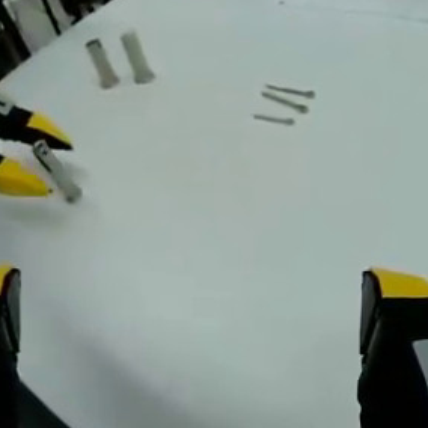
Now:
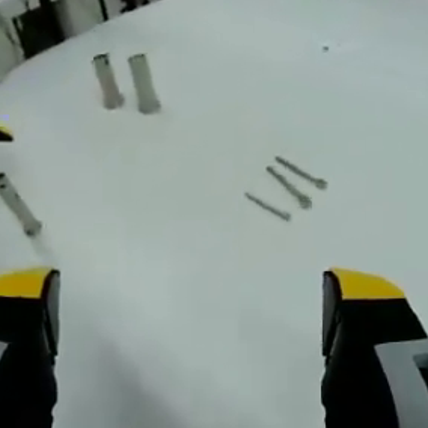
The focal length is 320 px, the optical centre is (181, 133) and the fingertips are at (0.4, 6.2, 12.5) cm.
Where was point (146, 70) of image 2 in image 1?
[138, 44]
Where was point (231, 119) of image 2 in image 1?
[219, 69]
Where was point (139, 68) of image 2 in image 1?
[131, 44]
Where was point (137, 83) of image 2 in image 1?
[131, 58]
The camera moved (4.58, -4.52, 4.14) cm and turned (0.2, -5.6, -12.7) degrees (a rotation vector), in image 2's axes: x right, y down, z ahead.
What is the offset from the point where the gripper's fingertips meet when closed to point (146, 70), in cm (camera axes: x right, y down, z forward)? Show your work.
Same point in image 1: (138, 44)
Lens distortion: small
Without the rotation = (138, 44) rotated by (-0.2, 5.6, 12.7) degrees = (190, 42)
Shift in x = 190 − 146 = 44 px
Pixels from centre = 190 − 181 = 9 px
Depth = (focal length × move right − pixels from centre × move ahead) ÷ shift = (320 × 4.58 − 9 × 4.14) ÷ 44 = (1465.6 − 37.26) ÷ 44 = 1428.34 ÷ 44 = 32.5 cm
Right of the camera = (x − centre x) × depth ÷ focal length = (146 − 181) × 32.5 ÷ 320 = -3.6 cm
Down from the camera = (y − centre y) × depth ÷ focal length = (70 − 133) × 32.5 ÷ 320 = -6.4 cm
Offset = (right, down, depth) − fingertips = (-3.6, -6.4, 32.5) − (0.4, 6.2, 12.5) = (-4.0, -12.6, 20.0) cm
Would the fingertips close on that exact spot? no
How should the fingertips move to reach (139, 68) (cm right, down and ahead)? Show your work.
Same point in image 1: (131, 44)
Lens distortion: small
Without the rotation = (131, 44) rotated by (-0.2, 5.6, 12.7) degrees = (183, 41)
Shift in x = 183 − 139 = 44 px
Pixels from centre = 183 − 181 = 2 px
Depth = (focal length × move right − pixels from centre × move ahead) ÷ shift = (320 × 4.58 − 2 × 4.14) ÷ 44 = (1465.6 − 8.28) ÷ 44 = 1457.32 ÷ 44 = 33.1 cm
Right of the camera ≈ -4.5 cm
Down from the camera ≈ -6.9 cm
Offset = (right, down, depth) − fingertips = (-4.5, -6.9, 33.1) − (0.4, 6.2, 12.5) = (-4.9, -13.1, 20.6) cm
Would the fingertips close on that exact spot? no
